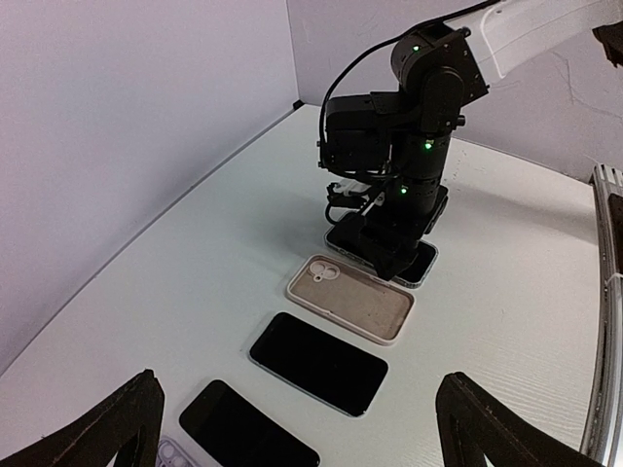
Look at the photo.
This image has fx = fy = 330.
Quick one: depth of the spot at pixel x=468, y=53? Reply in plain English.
21.3 centimeters from the camera.

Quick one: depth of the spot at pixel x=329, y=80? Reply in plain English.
76.3 centimeters from the camera.

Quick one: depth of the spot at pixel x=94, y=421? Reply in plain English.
6.0 centimeters from the camera.

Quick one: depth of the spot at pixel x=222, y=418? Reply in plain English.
30.3 centimeters from the camera.

